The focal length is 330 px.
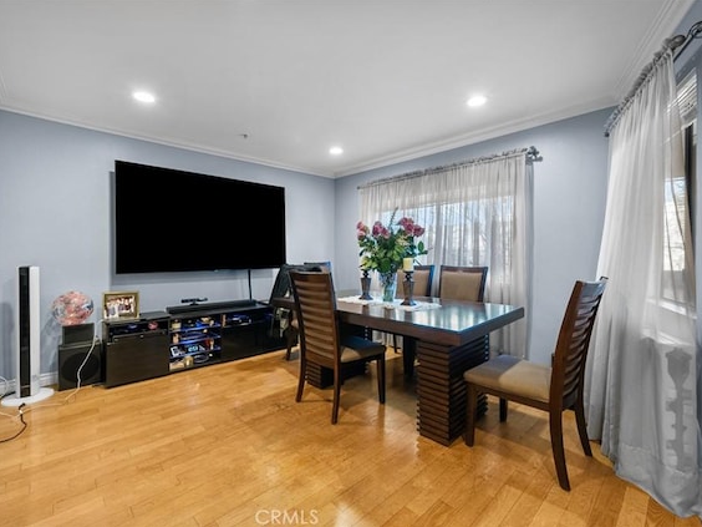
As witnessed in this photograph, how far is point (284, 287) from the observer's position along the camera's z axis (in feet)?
12.2

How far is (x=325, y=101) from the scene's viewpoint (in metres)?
2.79

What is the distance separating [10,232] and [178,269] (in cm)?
136

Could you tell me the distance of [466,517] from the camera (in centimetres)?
151

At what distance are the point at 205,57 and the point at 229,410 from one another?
248cm

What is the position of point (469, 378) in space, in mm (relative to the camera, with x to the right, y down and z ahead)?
(708, 689, 2038)

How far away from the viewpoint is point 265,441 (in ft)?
6.78

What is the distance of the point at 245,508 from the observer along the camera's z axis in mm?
1516

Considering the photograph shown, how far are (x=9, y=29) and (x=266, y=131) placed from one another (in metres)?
1.93

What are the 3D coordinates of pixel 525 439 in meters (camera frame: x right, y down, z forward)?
(1.10, 1.11, 2.17)

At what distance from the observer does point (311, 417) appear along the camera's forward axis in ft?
7.79

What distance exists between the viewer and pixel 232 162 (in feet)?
13.5

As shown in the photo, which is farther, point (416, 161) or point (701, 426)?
point (416, 161)

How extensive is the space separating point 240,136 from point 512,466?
11.9 ft

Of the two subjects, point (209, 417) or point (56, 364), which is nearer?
point (209, 417)

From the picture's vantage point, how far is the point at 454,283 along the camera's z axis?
10.8 ft

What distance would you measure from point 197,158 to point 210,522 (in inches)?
140

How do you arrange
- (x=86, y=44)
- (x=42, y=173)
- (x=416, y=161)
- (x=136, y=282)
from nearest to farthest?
(x=86, y=44)
(x=42, y=173)
(x=136, y=282)
(x=416, y=161)

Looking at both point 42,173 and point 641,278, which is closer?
point 641,278

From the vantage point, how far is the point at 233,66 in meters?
2.22

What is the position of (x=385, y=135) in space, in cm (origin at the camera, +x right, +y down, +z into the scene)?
(36, -140, 363)

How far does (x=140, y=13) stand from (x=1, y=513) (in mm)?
2539

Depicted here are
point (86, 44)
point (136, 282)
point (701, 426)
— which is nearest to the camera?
point (701, 426)
